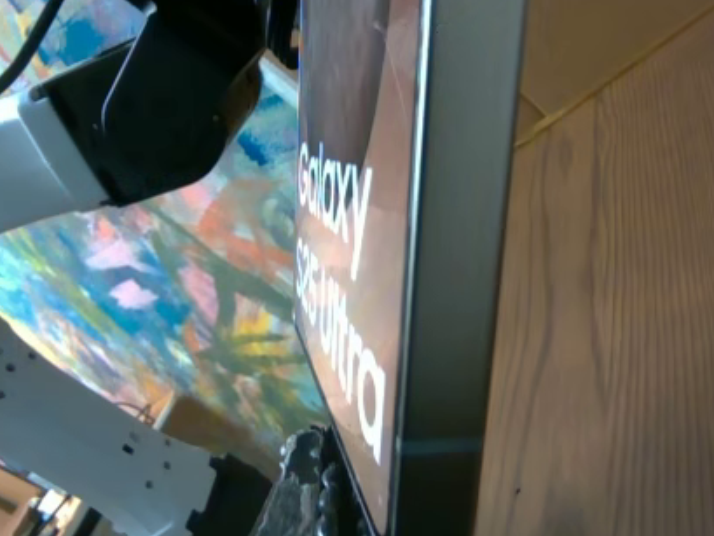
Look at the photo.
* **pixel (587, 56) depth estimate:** 0.659 m
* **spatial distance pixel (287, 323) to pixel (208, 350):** 0.315 m
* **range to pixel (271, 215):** 1.026 m
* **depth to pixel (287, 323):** 1.262 m
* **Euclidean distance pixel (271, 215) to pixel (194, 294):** 0.375 m
